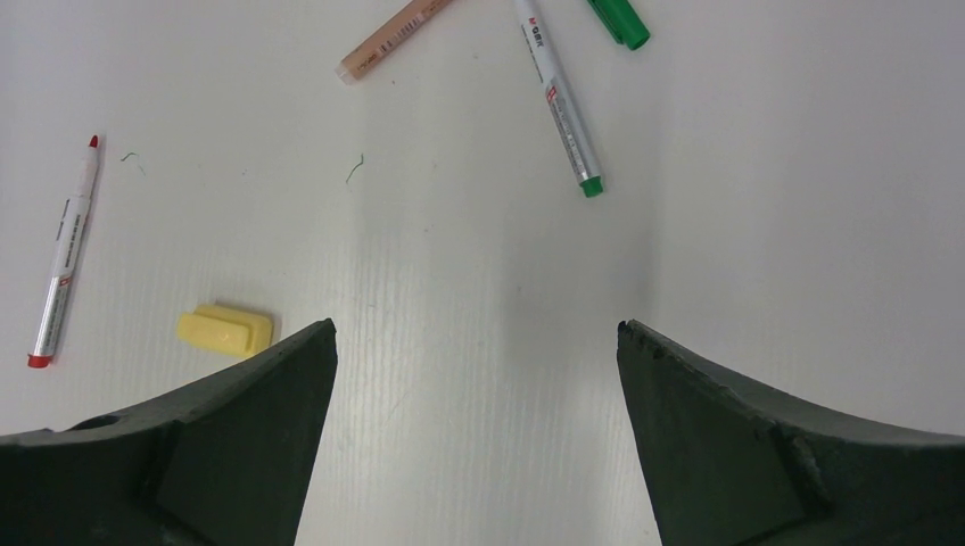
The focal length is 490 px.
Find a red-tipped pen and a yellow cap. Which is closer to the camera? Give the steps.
Red-tipped pen: pixel (63, 267), depth ~ 28.0 cm
Yellow cap: pixel (225, 329), depth ~ 24.9 cm
Compare the depths: 24.9 < 28.0
Closer: yellow cap
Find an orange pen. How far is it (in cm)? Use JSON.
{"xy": [393, 40], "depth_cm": 25.0}
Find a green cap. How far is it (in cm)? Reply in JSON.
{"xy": [620, 21], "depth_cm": 23.0}
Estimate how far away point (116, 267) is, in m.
0.276
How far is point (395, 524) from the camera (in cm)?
25.2
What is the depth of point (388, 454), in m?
0.253
